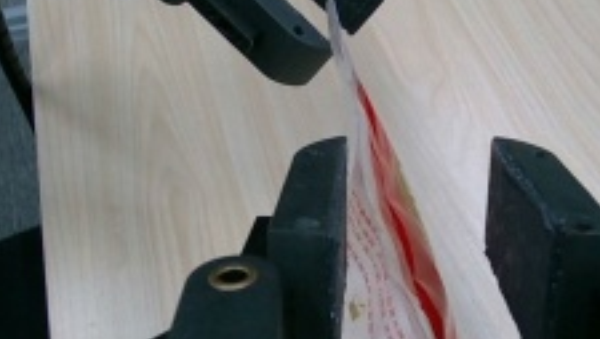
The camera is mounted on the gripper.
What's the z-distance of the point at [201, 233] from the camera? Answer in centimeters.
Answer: Maybe 32.5 centimeters.
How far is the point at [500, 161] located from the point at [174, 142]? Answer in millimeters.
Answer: I get 282 millimeters.
